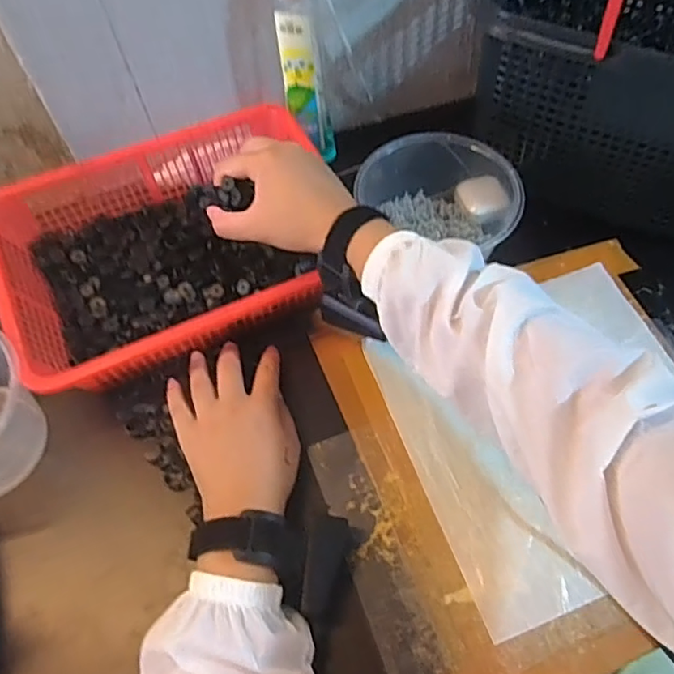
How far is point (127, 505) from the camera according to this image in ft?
1.516

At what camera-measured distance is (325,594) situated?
397 mm

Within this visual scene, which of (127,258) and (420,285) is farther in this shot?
(127,258)

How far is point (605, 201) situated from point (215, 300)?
1.262 feet

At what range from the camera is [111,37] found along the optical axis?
0.542 meters

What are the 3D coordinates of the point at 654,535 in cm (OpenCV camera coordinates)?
(14.4, 9.0, 24.3)

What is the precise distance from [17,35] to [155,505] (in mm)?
401

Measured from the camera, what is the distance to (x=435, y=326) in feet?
1.234

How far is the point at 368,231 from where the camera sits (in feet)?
1.430

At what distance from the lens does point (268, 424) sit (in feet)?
1.438

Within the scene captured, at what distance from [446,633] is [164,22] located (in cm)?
56.2

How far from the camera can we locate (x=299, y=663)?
0.358 metres

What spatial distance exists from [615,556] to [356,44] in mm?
535

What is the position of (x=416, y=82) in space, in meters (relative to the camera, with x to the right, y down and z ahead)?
(0.092, -0.284, 0.667)

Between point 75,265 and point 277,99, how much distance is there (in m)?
0.262

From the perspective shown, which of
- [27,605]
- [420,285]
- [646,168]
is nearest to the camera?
[420,285]

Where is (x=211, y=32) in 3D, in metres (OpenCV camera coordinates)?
(-0.113, -0.277, 0.565)

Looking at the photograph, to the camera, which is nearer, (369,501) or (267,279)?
(369,501)

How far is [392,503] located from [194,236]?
0.315 m

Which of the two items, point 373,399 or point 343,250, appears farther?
point 373,399

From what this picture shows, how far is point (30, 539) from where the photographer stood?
18.08 inches

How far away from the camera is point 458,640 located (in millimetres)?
388

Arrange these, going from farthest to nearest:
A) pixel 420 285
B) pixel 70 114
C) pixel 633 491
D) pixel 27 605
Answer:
pixel 70 114 → pixel 27 605 → pixel 420 285 → pixel 633 491
